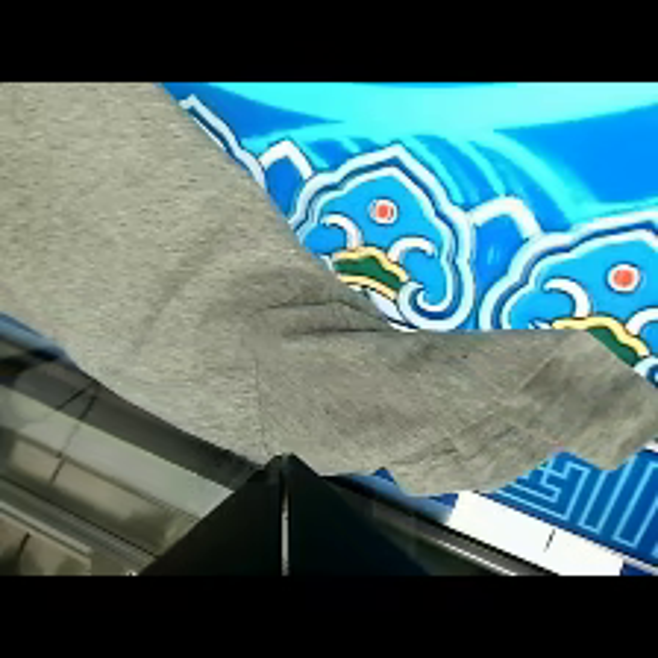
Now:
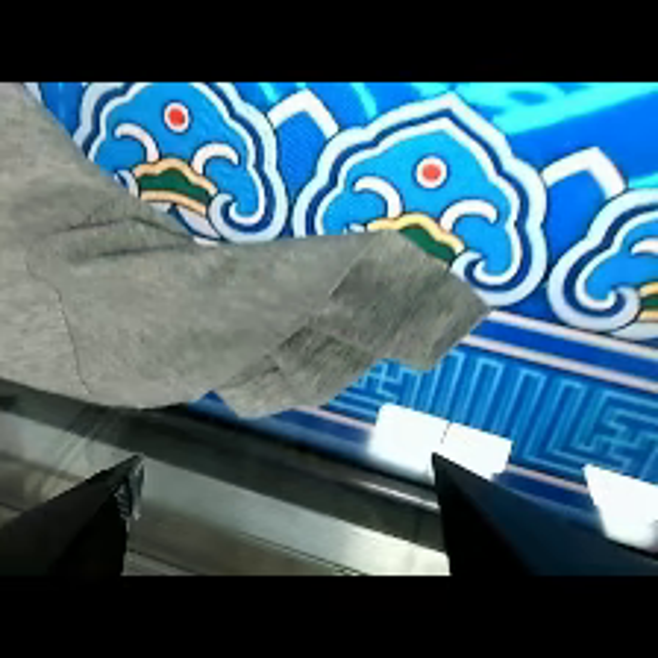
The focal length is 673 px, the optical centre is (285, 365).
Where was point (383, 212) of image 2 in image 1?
[570, 312]
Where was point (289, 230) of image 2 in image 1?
[474, 321]
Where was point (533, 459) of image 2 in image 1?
out of view
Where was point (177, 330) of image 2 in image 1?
[362, 407]
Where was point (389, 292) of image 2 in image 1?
[576, 389]
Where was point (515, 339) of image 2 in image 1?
out of view
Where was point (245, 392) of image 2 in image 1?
[416, 470]
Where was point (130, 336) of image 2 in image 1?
[316, 408]
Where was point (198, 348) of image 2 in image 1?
[379, 424]
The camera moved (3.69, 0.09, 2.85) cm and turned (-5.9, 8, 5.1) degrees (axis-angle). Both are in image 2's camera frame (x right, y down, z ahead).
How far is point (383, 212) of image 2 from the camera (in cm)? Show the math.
In image 1: (570, 312)
Lens distortion: small
Without the rotation = (570, 312) rotated by (5.9, -8, -5.1) degrees = (460, 225)
Disparity in x = 460 - 383 = 77 px
Pixels from centre = 460 - 285 = 175 px
Depth = (focal length · move right - pixels from centre · move ahead) / disparity = (673 · 3.69 - 175 · 2.85) / 77 = (2483.37 - 498.75) / 77 = 1984.62 / 77 = 25.8 cm
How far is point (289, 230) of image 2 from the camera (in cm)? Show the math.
In image 1: (474, 321)
Lens distortion: small
Without the rotation = (474, 321) rotated by (5.9, -8, -5.1) degrees = (370, 241)
Disparity in x = 370 - 289 = 81 px
Pixels from centre = 370 - 285 = 85 px
Depth = (focal length · move right - pixels from centre · move ahead) / disparity = (673 · 3.69 - 85 · 2.85) / 81 = (2483.37 - 242.25) / 81 = 2241.12 / 81 = 27.7 cm
